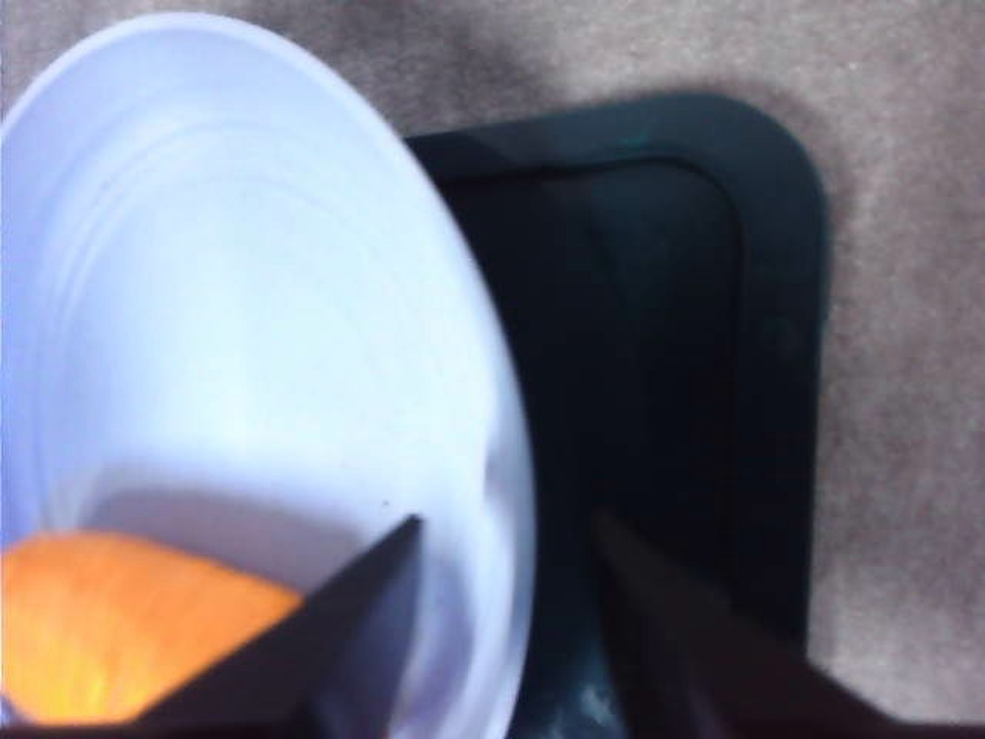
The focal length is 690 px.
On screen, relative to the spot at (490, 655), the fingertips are higher.
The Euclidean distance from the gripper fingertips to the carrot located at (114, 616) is 93 mm.
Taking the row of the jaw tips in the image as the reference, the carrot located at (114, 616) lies below it.
